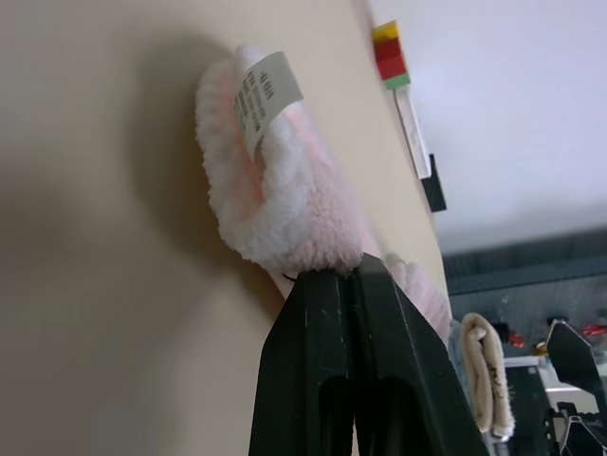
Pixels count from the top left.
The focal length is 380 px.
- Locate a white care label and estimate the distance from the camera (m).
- column 267, row 94, 0.086 m
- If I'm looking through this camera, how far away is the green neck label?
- not found
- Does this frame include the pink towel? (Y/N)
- Y
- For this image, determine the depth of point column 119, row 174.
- 0.079 m
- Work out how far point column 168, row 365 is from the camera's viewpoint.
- 0.079 m
